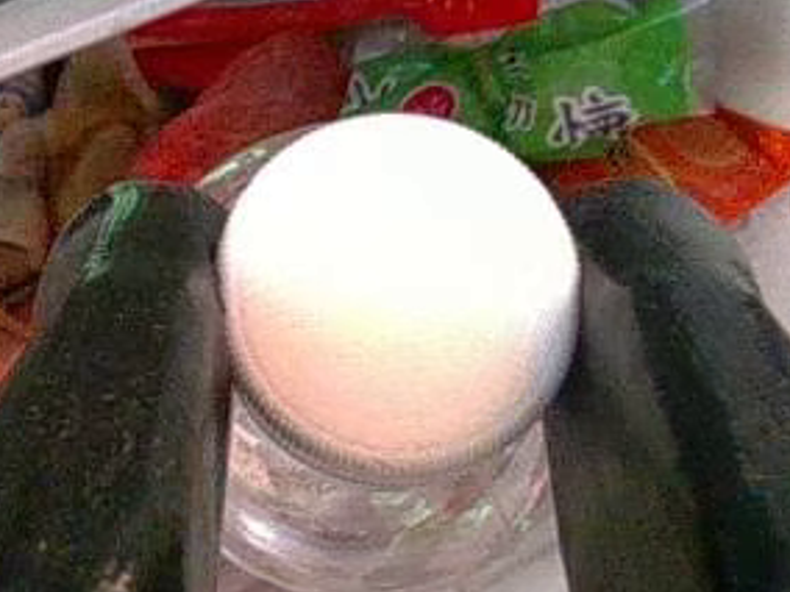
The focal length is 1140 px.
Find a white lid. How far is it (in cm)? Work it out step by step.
Location: (393, 257)
Edge pixels: (399, 115), (399, 476)
Apparent size = 476 − 115 = 361 px
Actual size ≈ 2.8 cm
Depth = focal length × actual size / apparent size = 1140 × 2.8 / 361 = 8.8 cm
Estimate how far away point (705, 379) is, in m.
0.07
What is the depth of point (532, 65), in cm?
46.3
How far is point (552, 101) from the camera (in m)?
0.46
